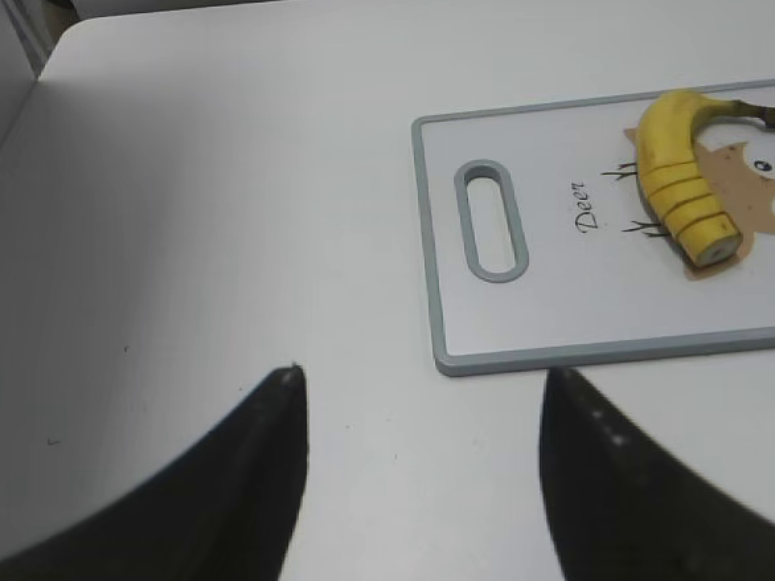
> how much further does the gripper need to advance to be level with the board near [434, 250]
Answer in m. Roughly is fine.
0.30
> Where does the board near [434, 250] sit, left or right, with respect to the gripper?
right
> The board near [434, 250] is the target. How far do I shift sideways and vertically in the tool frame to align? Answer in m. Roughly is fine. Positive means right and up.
(0.01, -0.08)
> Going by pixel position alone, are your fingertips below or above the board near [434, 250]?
below
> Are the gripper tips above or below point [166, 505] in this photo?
above
